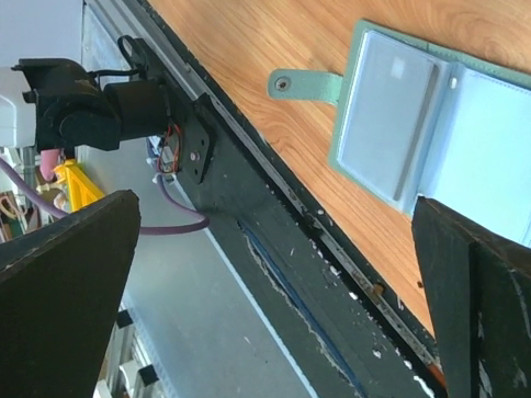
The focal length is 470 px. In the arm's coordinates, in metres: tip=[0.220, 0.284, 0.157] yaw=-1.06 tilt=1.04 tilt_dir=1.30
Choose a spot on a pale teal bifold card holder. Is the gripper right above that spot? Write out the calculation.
Pale teal bifold card holder: at (463, 133)
Going straight down, the gripper lands at: (494, 142)
Offset right in the picture: about -0.017 m
Offset up in the picture: about 0.002 m
Picture right, in the arm's axes = (cos(yaw), sin(yaw)) = (cos(-1.06), sin(-1.06)) = (0.489, -0.872)
Picture up, in the arm's axes = (-sin(yaw), cos(yaw)) = (0.872, 0.489)
Move = offset right * picture right + offset up * picture up = -0.017 * (0.489, -0.872) + 0.002 * (0.872, 0.489) = (-0.007, 0.016) m
Target = tip + move = (0.220, 0.284) + (-0.007, 0.016) = (0.213, 0.300) m
Length of the move = sqrt((-0.007)^2 + 0.016^2) = 0.017 m
Lined up (within 0.02 m)? 0.017 < 0.02, so yes
